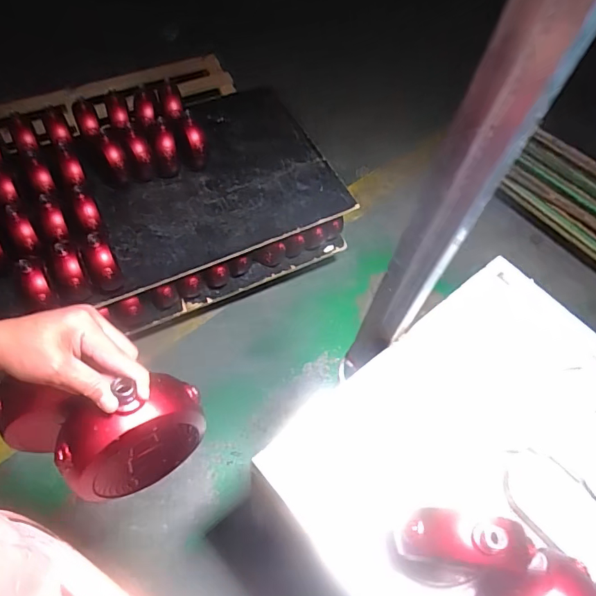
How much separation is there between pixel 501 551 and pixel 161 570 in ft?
3.056

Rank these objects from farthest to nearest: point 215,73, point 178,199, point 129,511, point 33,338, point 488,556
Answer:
point 215,73, point 178,199, point 129,511, point 488,556, point 33,338

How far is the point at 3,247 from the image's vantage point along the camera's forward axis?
3.495 ft

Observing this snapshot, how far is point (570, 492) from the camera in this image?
0.630m

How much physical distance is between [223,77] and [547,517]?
1731 mm

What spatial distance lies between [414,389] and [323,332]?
834 mm

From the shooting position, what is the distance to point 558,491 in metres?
0.629

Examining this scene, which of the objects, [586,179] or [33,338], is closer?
[33,338]

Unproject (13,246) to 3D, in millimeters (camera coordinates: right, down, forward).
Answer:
(-661, -118, 1063)

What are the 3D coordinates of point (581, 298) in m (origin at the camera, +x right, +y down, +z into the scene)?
(1.004, 0.009, 1.717)

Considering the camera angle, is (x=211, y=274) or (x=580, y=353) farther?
(x=211, y=274)

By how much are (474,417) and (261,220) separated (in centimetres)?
82.3

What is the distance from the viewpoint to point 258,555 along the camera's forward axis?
1.103 metres

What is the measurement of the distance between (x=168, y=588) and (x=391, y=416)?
79.2 centimetres

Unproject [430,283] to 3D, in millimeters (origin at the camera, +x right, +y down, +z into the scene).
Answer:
(161, -15, 583)

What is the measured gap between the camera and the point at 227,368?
1.409m

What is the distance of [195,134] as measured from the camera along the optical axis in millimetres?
1269

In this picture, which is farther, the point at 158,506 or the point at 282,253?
the point at 282,253

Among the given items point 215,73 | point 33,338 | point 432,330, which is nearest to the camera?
point 33,338

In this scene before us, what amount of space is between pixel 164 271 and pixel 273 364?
461mm

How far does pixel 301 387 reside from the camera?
140.1cm

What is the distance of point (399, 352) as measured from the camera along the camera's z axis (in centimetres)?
71.3

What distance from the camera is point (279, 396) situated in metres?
1.378
